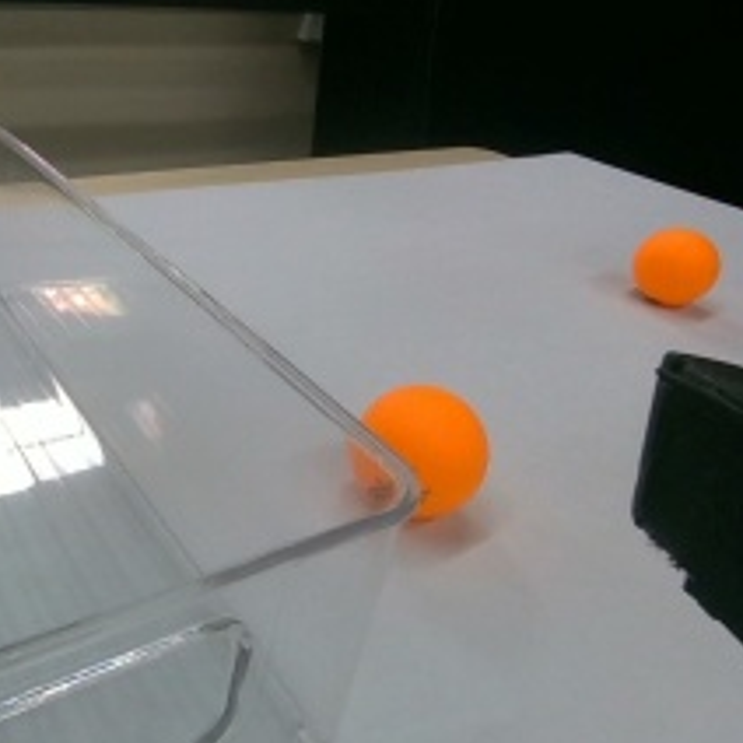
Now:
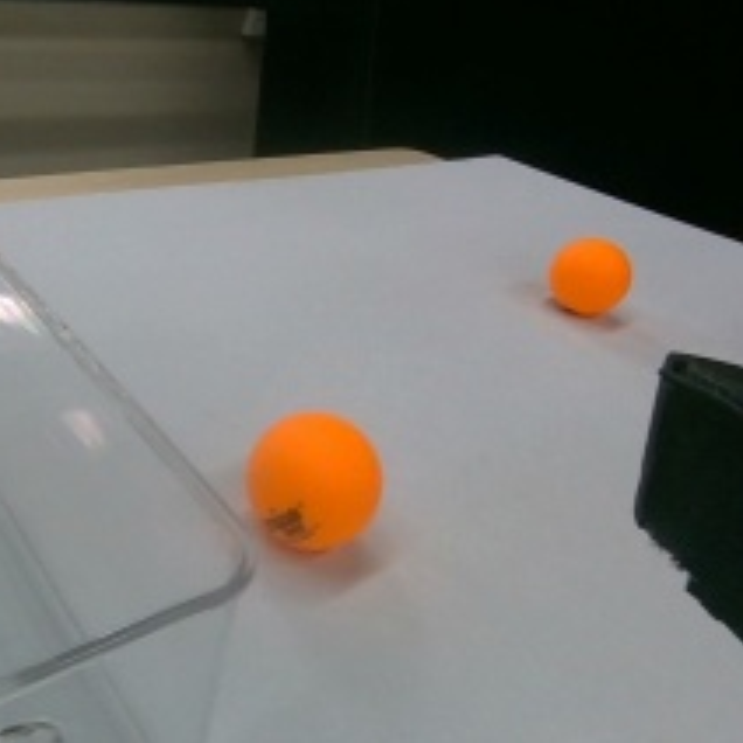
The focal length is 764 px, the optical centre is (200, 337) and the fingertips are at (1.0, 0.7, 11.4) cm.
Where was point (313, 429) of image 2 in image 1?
[421, 400]
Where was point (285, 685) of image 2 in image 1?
[403, 638]
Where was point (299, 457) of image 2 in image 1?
[409, 427]
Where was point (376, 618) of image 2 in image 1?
[484, 582]
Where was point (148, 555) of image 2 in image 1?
[291, 499]
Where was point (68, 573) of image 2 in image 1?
[193, 527]
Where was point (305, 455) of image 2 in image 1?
[414, 425]
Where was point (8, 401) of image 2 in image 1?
[132, 372]
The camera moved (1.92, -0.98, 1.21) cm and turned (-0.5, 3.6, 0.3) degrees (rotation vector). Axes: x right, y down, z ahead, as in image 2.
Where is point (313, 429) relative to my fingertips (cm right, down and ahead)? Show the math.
Same point in image 1: (421, 400)
Lens distortion: small
Without the rotation = (421, 400) rotated by (0.5, -3.6, -0.3) degrees = (370, 391)
Disparity in x = 370 - 313 = 57 px
Pixels from centre = 370 - 200 = 170 px
Depth = (focal length * move right - pixels from centre * move ahead) / disparity = (764 * 1.92 - 170 * 1.21) / 57 = (1466.88 - 205.7) / 57 = 1261.18 / 57 = 22.1 cm
Right of the camera = (x - centre x) * depth / focal length = (313 - 200) * 22.1 / 764 = 3.3 cm
Down from the camera = (y - centre y) * depth / focal length = (429 - 337) * 22.1 / 764 = 2.7 cm
Offset = (right, down, depth) - fingertips = (3.3, 2.7, 22.1) - (1.0, 0.7, 11.4) = (2.3, 2.0, 10.7) cm
Between the fingers? no
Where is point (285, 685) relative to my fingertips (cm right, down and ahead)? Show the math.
Same point in image 1: (403, 638)
Lens distortion: small
Without the rotation = (403, 638) rotated by (0.5, -3.6, -0.3) degrees = (353, 625)
Disparity in x = 353 - 285 = 68 px
Pixels from centre = 353 - 200 = 153 px
Depth = (focal length * move right - pixels from centre * move ahead) / disparity = (764 * 1.92 - 153 * 1.21) / 68 = (1466.88 - 185.13) / 68 = 1281.75 / 68 = 18.8 cm
Right of the camera = (x - centre x) * depth / focal length = (285 - 200) * 18.8 / 764 = 2.1 cm
Down from the camera = (y - centre y) * depth / focal length = (685 - 337) * 18.8 / 764 = 8.6 cm
Offset = (right, down, depth) - fingertips = (2.1, 8.6, 18.8) - (1.0, 0.7, 11.4) = (1.1, 7.9, 7.4) cm
Between the fingers? no
